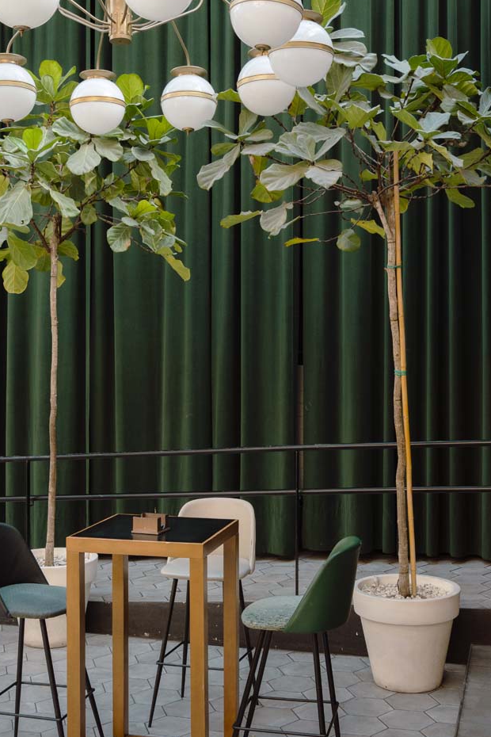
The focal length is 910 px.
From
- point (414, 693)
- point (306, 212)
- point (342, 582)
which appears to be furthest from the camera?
point (306, 212)

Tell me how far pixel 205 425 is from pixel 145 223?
192cm

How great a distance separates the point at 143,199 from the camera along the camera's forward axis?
13.7ft

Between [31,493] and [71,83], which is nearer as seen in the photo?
[71,83]

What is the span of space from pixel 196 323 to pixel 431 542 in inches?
74.6

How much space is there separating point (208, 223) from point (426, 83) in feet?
7.87

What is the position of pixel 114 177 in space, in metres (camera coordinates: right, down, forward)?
(-0.59, -0.86, 4.11)

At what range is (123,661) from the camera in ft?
10.4

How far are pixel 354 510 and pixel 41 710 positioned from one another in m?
2.36

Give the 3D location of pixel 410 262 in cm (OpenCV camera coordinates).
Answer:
(96, -61, 532)

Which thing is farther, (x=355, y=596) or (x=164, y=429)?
(x=164, y=429)

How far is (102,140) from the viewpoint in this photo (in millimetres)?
3607

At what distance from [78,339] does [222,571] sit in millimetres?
2588

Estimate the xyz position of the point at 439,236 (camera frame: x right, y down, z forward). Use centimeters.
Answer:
(113, -76, 531)

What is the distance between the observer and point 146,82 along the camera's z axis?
5766 millimetres

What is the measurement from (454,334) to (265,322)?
1.11 metres

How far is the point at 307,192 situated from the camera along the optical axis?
18.0 ft

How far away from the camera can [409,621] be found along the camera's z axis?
355 cm

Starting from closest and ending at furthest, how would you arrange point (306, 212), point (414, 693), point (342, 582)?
point (342, 582), point (414, 693), point (306, 212)

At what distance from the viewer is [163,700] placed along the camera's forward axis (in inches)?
144

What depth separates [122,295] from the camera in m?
5.77

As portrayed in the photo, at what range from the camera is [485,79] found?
5176 millimetres

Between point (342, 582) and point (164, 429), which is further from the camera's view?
point (164, 429)
